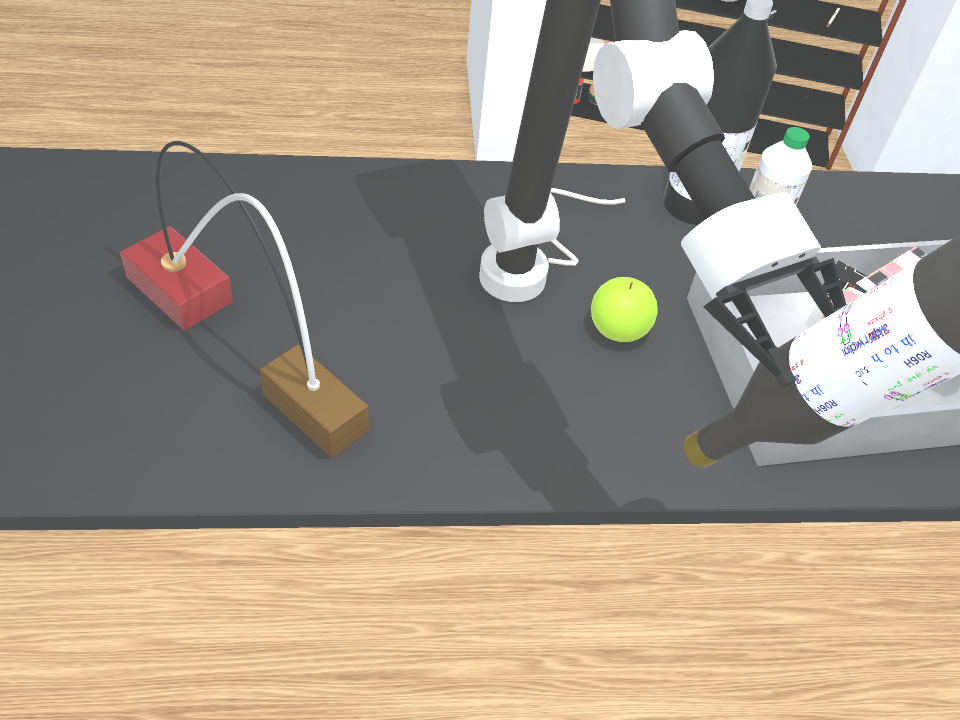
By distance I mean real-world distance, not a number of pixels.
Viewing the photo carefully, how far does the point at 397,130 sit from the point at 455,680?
1.655 metres

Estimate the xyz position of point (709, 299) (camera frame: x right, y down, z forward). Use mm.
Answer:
(279, -73, 1192)

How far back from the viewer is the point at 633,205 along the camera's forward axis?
4.496ft

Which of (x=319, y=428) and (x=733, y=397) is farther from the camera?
(x=733, y=397)

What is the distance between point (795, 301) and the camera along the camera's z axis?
1.270m

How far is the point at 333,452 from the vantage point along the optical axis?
105.2 centimetres

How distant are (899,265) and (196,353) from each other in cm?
84.7

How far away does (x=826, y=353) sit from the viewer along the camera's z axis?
66.8 cm

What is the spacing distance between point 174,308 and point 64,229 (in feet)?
0.763

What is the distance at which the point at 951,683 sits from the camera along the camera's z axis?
1.907 m

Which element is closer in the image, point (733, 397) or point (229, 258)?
point (733, 397)

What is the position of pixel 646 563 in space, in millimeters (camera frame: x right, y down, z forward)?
(343, 419, 2021)

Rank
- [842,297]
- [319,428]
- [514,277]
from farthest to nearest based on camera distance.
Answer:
[514,277]
[319,428]
[842,297]

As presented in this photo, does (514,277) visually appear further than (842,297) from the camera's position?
Yes

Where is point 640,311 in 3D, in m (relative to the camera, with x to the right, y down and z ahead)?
(0.188, -0.057, 1.152)

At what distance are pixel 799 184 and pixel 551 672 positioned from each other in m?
1.034

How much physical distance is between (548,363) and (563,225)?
24.8 centimetres

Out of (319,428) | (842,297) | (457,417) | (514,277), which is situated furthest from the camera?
(514,277)

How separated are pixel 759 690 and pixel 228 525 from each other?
4.083 ft

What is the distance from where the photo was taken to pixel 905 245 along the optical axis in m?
1.249

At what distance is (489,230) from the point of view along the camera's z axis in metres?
1.188

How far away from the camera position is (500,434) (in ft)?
3.602

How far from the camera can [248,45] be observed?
121.56 inches
